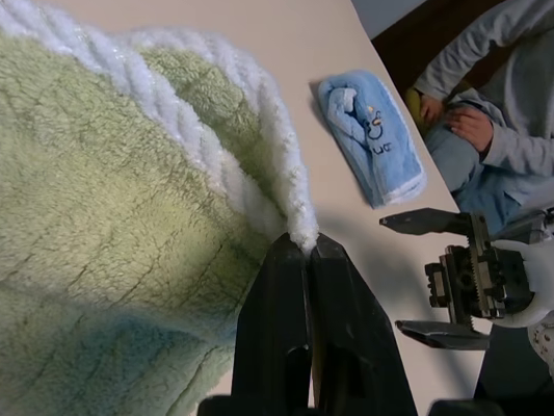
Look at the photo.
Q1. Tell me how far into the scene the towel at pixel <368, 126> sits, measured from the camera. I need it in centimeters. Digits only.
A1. 41.1

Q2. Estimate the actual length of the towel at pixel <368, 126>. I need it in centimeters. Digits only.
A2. 14.7

